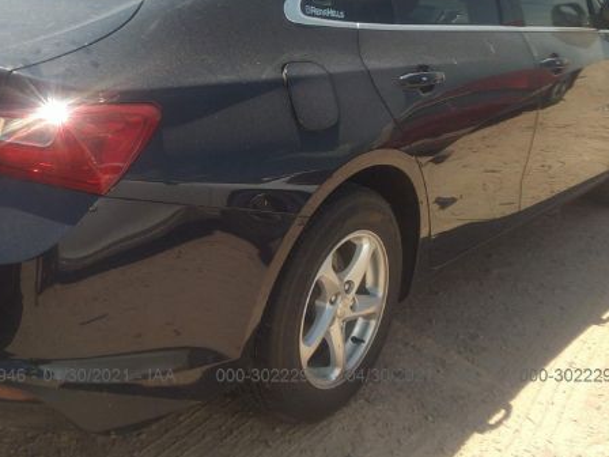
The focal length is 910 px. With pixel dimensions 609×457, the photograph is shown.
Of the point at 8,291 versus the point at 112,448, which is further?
the point at 112,448

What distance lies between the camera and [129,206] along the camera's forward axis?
208 cm

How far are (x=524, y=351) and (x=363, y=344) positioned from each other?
0.90 m

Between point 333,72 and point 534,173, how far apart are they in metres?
1.63

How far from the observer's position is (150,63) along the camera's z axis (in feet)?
7.24

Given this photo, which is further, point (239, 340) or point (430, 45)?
point (430, 45)

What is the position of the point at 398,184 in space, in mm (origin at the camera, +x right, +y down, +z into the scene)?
(313, -150, 3084)

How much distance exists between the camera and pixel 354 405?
3.18m

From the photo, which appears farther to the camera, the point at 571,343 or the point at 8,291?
the point at 571,343

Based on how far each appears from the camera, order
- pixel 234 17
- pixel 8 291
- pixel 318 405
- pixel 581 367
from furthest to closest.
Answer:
pixel 581 367, pixel 318 405, pixel 234 17, pixel 8 291

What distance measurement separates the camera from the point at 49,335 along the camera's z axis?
2.06m

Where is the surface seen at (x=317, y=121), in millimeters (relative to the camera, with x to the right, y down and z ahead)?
(36, -303, 2572)

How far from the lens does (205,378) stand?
243 centimetres

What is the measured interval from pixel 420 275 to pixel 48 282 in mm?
1679

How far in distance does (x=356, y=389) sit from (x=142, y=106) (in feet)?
4.64

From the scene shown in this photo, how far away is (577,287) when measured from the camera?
4370mm

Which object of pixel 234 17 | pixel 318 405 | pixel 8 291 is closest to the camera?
pixel 8 291

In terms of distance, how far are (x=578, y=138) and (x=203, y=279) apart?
2.63 metres

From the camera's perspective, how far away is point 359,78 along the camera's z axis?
2760mm

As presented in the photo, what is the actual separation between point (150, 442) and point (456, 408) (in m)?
1.08

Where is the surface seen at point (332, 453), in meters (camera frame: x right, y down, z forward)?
(0.08, 0.70, 2.91)

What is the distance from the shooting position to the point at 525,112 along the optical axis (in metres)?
3.72

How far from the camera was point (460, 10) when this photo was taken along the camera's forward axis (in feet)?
11.3
